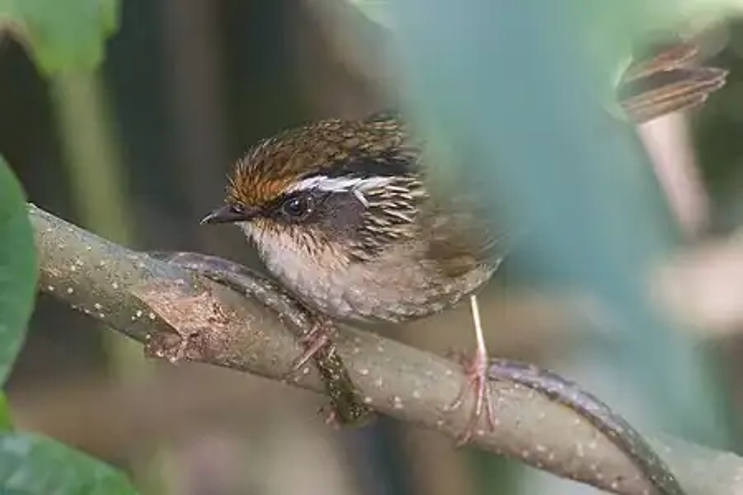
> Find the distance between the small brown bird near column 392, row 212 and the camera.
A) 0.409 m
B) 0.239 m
A
